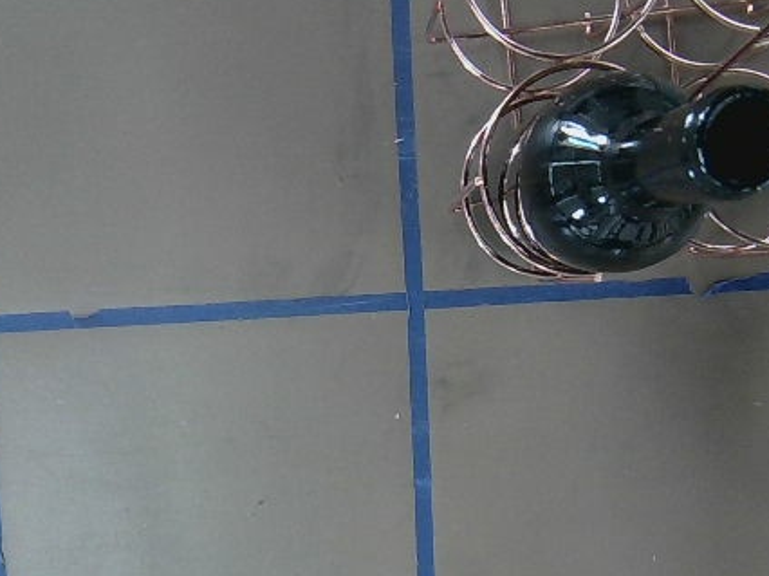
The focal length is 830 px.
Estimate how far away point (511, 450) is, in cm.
47.5
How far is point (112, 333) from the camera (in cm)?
46.0
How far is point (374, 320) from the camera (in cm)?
46.3
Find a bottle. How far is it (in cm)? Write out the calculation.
Location: (623, 165)
Edges: (591, 79), (697, 224)
Span in the image = √((697 - 591)² + (224 - 79)²) = 180 px
Actual span ≈ 6.4 cm
Distance = focal length × actual span / span in the image = 830 × 6.4 / 180 = 29.5 cm
